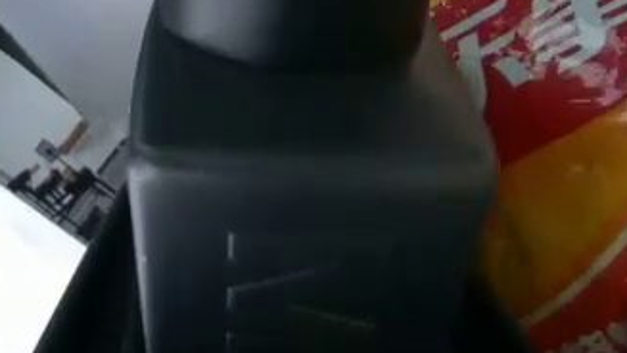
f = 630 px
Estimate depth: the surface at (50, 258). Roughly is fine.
282 cm
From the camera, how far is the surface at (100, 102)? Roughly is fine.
77 cm
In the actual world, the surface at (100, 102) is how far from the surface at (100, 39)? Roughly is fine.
10 cm
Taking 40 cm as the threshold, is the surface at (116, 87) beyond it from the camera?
yep
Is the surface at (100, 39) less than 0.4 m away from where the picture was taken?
nope
